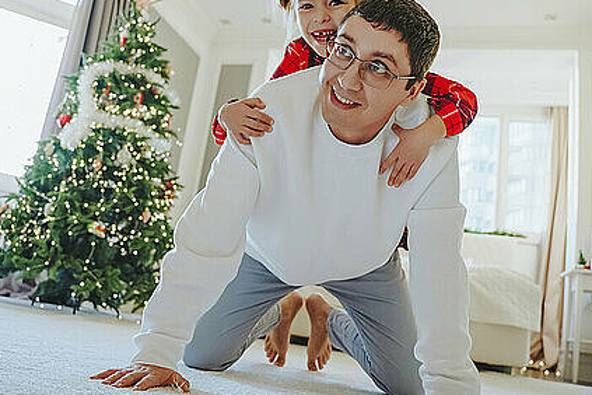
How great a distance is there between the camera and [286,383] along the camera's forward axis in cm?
163

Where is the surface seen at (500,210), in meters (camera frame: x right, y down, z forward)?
(2.52, 0.16, 7.11)

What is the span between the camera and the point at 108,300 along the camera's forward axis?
3432mm

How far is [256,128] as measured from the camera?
3.64 feet

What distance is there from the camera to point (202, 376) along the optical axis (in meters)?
1.47

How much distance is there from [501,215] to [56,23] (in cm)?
547

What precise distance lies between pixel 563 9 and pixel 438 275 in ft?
16.1

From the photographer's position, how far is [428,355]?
3.51ft

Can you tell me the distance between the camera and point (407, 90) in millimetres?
1114

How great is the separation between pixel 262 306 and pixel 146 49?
277 centimetres

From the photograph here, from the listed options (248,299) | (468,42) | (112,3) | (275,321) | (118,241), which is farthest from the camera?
(468,42)

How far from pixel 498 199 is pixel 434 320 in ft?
21.3

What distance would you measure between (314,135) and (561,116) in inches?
264

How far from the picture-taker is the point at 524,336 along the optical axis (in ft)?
12.0

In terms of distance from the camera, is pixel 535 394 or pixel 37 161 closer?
pixel 535 394

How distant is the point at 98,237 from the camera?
345 centimetres

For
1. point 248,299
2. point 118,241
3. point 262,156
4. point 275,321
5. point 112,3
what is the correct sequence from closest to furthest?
1. point 262,156
2. point 248,299
3. point 275,321
4. point 118,241
5. point 112,3

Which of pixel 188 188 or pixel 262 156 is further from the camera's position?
pixel 188 188

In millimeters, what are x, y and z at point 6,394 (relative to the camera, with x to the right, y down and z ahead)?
(-417, 282, 820)

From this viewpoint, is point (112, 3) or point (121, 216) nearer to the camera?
point (121, 216)

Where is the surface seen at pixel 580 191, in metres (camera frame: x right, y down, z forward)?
(2.50, -0.06, 5.08)

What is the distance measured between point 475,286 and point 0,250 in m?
2.95

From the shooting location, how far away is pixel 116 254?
3.48m
